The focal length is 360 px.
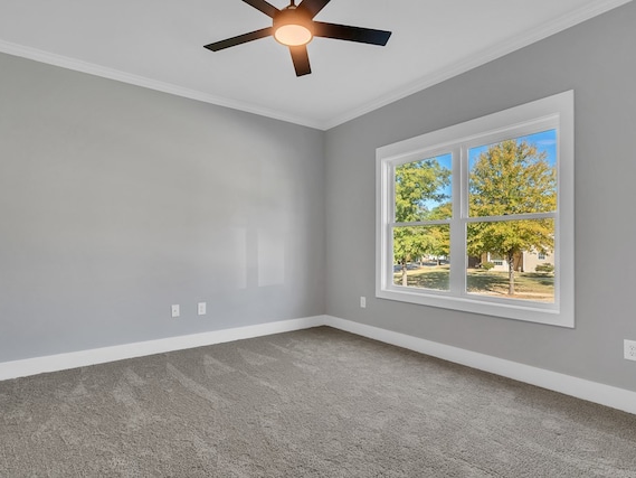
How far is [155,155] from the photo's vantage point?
355cm

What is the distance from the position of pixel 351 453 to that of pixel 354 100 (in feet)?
11.1

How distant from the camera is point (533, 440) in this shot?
191 cm

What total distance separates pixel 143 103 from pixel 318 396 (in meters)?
3.04

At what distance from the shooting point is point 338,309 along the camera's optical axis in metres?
4.55

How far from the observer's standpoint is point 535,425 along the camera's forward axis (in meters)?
2.06

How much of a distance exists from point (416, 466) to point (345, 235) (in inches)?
117

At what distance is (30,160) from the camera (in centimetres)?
299

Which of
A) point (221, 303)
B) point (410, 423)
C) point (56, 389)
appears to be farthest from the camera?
point (221, 303)

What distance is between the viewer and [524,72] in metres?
2.73

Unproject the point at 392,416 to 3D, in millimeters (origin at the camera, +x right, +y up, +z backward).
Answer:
(458, -1082, -2204)

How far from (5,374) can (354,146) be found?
12.6ft

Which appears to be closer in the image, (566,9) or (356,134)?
(566,9)

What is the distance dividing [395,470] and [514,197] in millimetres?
2229

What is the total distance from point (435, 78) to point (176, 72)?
93.2 inches

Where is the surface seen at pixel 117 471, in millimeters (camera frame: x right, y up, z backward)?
(-917, -1069, -1702)

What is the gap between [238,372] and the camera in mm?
2999

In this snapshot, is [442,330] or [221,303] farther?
[221,303]

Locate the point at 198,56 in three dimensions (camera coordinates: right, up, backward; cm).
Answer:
(-99, 151, -304)

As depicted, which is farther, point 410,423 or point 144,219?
point 144,219

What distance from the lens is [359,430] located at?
205 centimetres

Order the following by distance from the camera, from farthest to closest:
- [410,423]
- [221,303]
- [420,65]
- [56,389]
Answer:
[221,303] > [420,65] > [56,389] > [410,423]

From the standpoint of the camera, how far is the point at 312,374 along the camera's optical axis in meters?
2.94
